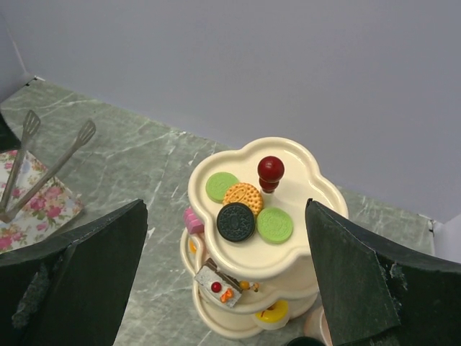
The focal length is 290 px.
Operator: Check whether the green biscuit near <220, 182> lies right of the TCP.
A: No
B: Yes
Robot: A: No
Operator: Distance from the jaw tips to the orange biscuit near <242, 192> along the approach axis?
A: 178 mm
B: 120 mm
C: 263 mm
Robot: B: 120 mm
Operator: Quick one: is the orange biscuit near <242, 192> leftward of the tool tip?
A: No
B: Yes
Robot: A: No
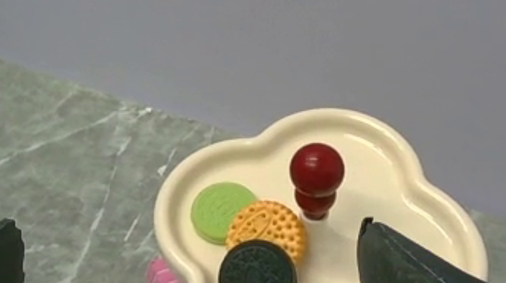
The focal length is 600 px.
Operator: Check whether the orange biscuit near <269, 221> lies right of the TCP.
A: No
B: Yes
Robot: B: Yes
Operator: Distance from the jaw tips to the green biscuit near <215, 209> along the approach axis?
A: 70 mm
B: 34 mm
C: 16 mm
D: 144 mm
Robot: D: 144 mm
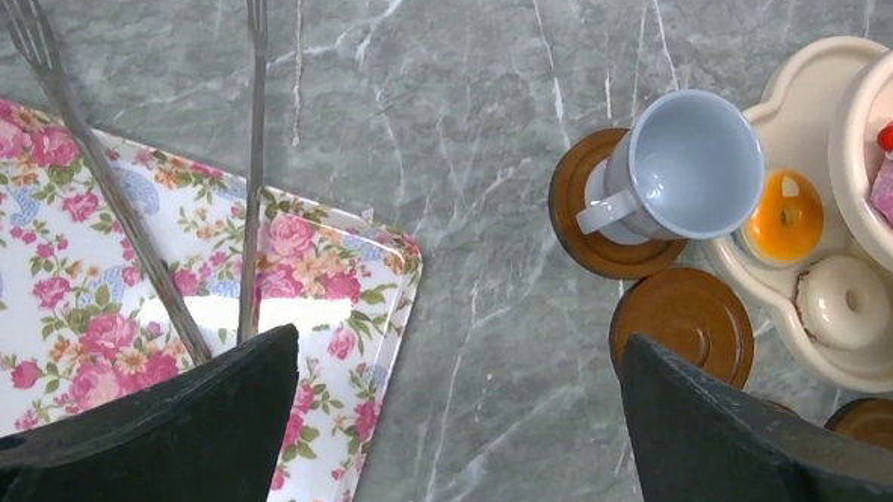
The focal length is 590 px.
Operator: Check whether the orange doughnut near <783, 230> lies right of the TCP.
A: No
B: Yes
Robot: B: Yes
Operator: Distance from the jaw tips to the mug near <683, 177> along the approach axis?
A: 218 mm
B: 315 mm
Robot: A: 218 mm
